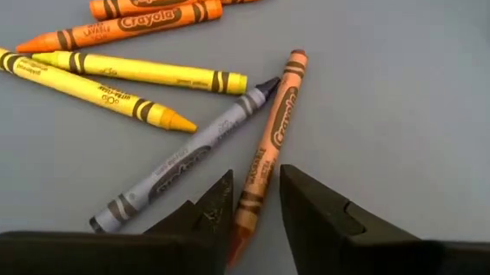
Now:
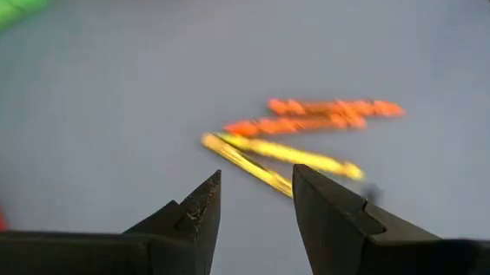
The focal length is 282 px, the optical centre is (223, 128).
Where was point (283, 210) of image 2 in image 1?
[109, 145]
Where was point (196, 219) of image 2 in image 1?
on the gripper
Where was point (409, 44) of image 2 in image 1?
out of view
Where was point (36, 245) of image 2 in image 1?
on the gripper
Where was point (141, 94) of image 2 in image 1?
out of view
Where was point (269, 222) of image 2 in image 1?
[86, 166]
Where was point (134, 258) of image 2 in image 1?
on the gripper
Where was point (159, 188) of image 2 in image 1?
out of view
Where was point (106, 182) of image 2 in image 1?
out of view
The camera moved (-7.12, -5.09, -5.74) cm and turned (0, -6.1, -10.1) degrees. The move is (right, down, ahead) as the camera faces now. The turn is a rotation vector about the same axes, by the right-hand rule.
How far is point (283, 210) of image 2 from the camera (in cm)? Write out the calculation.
Match in image 1: (109, 145)
Lens distortion: small
Without the rotation = (109, 145) rotated by (0, 6.1, 10.1) degrees = (141, 127)
Parallax in x = 141 - 283 = -142 px
Pixels from centre = 141 - 223 = -82 px
Depth = (focal length * move right - pixels from centre * move ahead) / parallax = (282 * (-7.12) - (-82) * (-5.74)) / (-142) = (-2007.84 - 470.68) / (-142) = -2478.52 / (-142) = 17.5 cm
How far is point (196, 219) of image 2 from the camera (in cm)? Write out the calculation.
Match in image 1: it moves with the camera, so can't triangulate
Estimated depth ≈ 6.3 cm
